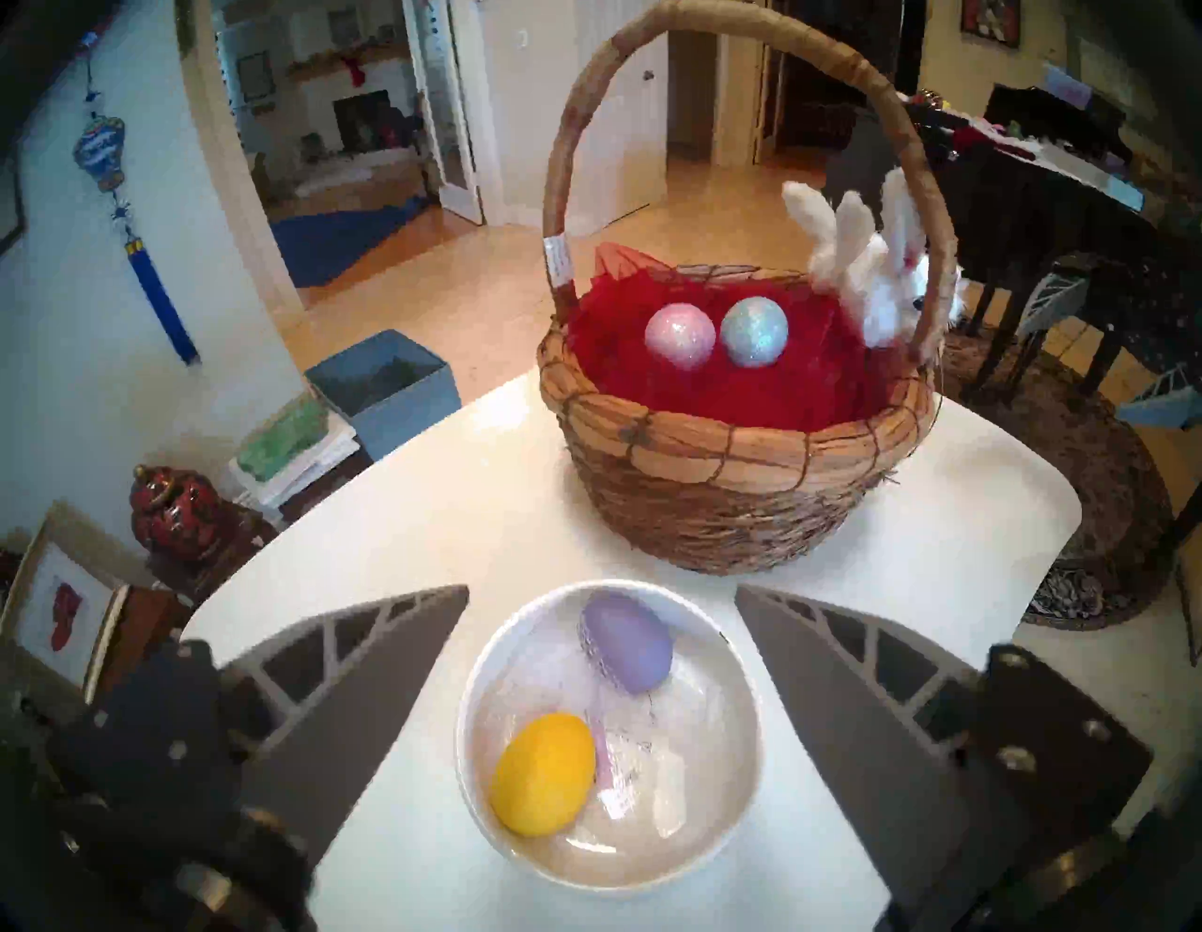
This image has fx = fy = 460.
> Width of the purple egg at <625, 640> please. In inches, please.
approximately 2.1 in
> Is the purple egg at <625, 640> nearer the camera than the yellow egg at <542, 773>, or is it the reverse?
the yellow egg
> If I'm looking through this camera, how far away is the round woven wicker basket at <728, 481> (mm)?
approximately 208 mm
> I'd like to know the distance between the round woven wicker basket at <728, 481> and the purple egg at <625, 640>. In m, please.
approximately 0.091 m
